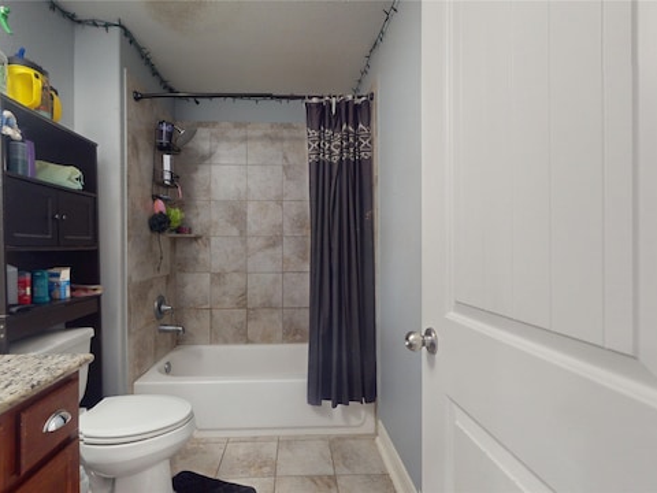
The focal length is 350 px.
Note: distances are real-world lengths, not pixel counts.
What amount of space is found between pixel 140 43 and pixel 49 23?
18.6 inches

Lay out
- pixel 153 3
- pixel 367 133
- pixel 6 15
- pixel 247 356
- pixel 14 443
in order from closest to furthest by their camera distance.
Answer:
pixel 14 443, pixel 6 15, pixel 153 3, pixel 367 133, pixel 247 356

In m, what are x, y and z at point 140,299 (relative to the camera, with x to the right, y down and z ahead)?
(-1.16, 0.32, 2.07)

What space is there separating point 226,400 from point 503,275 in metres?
1.94

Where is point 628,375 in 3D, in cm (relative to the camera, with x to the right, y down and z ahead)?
(32, 14, 39)

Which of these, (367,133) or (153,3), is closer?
(153,3)

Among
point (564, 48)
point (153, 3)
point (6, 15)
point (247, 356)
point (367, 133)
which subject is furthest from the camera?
point (247, 356)

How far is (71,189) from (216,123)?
1524mm

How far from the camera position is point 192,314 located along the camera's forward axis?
2.73 metres

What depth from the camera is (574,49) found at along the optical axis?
45 centimetres

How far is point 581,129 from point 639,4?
12 centimetres

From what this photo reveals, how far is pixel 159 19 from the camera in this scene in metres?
1.78

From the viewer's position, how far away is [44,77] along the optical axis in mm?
1321

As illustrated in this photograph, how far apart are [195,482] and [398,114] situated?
6.71 feet

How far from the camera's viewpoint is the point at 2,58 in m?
1.16

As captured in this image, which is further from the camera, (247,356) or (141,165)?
(247,356)

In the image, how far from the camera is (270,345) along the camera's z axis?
109 inches

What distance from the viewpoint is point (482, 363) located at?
639 mm

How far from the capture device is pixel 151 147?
2.27m

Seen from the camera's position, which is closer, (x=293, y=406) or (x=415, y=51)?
(x=415, y=51)

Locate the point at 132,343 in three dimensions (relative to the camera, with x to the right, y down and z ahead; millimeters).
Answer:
(-1133, 555, 1939)

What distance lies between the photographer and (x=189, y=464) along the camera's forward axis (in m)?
1.82

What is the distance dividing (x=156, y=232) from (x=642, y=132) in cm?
239
